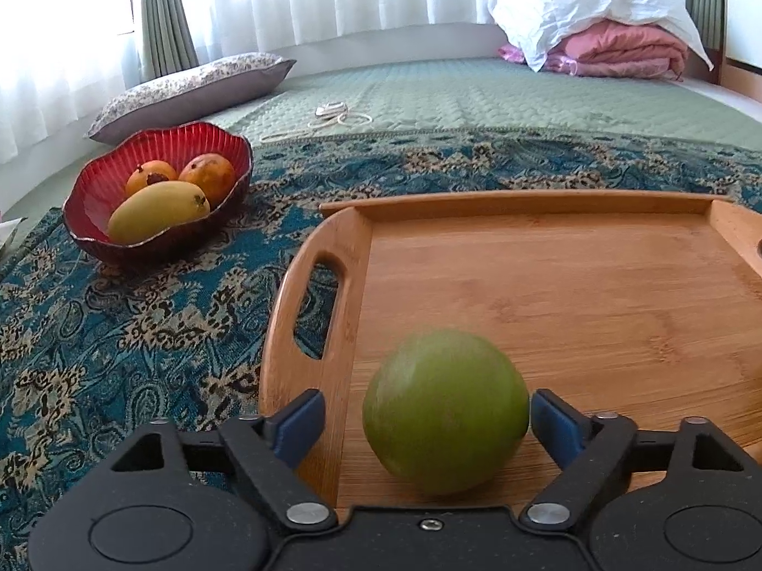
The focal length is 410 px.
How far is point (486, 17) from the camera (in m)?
1.260
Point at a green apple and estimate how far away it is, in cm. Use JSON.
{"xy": [445, 411], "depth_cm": 11.7}
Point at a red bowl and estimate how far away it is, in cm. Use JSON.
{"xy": [103, 191], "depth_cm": 33.0}
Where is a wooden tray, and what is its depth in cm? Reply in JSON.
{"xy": [598, 257], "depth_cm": 26.9}
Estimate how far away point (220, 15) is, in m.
1.182
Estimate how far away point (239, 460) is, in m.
0.075
